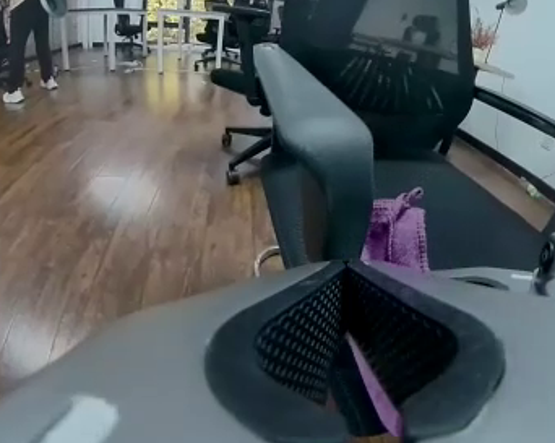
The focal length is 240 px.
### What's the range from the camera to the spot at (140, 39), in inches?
137.9

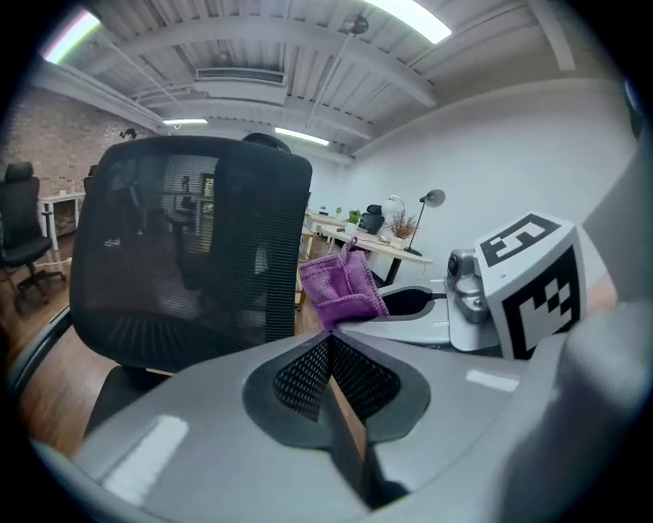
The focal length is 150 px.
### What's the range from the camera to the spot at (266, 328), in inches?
8.5

